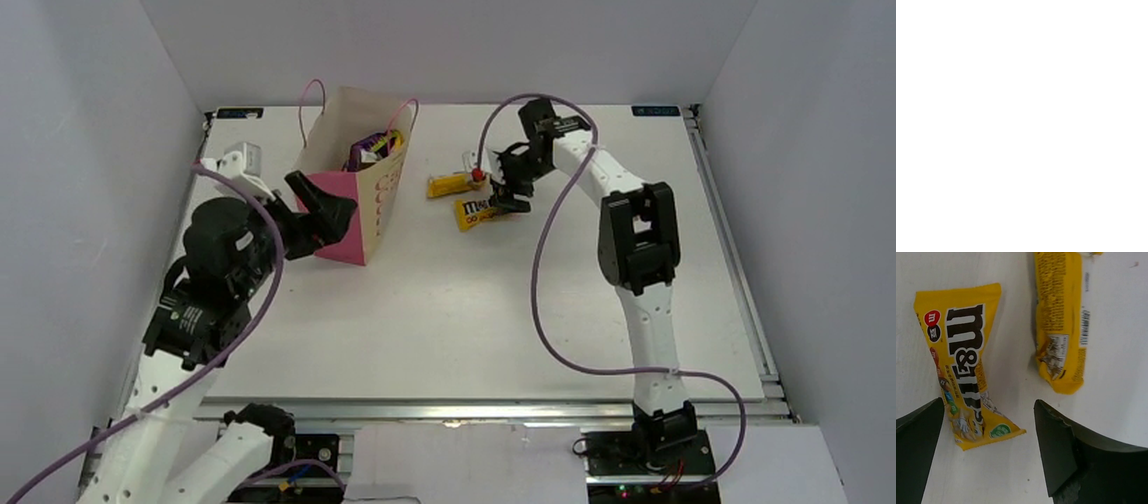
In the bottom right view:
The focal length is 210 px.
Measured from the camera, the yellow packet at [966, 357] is 5.2 in away.
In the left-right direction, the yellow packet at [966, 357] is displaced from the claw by 0.5 in left.
